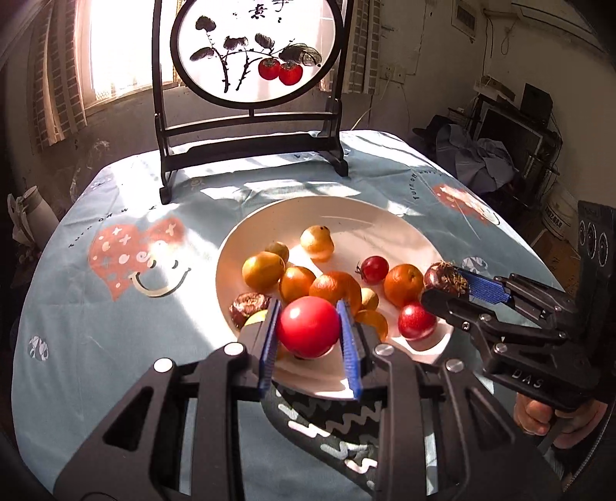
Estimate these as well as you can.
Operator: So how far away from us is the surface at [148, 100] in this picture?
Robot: The estimated depth of the surface at [148, 100] from the camera is 0.681 m.
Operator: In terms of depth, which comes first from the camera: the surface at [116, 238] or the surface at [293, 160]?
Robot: Looking at the surface at [116, 238] and the surface at [293, 160], what sits nearer the lens is the surface at [116, 238].
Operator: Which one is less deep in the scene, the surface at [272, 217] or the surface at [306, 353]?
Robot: Of the surface at [272, 217] and the surface at [306, 353], nearest the camera position is the surface at [306, 353].
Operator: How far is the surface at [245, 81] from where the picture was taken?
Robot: Looking through the camera, the surface at [245, 81] is about 0.338 m away.
